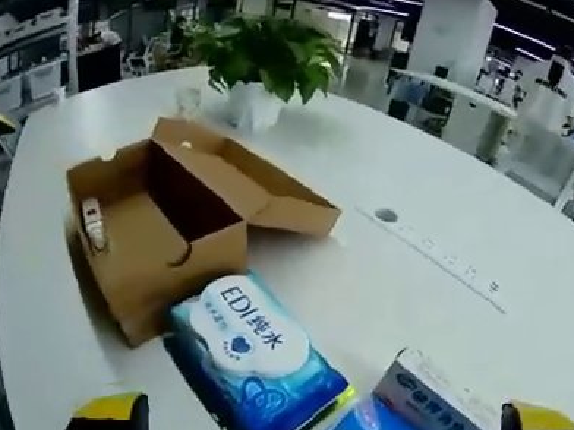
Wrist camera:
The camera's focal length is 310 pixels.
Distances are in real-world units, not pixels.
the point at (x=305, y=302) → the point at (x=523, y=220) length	58.2 cm
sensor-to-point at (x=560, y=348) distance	27.8 cm
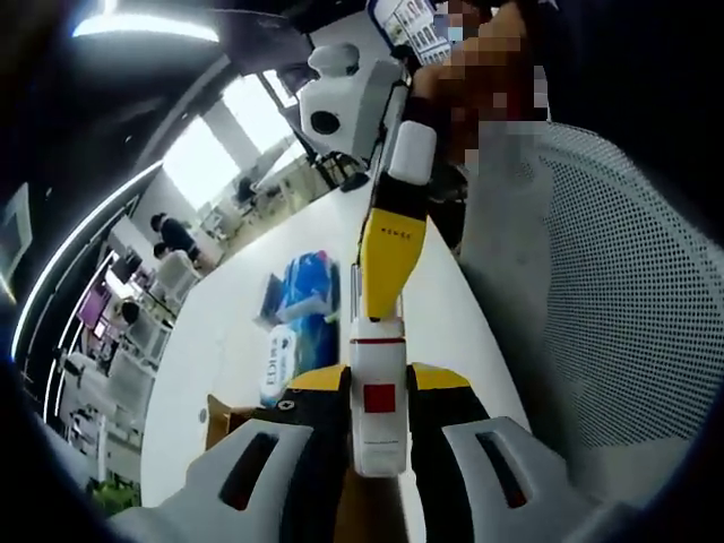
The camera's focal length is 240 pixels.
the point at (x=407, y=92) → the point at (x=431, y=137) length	4.9 cm
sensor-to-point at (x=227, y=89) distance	331.4 cm
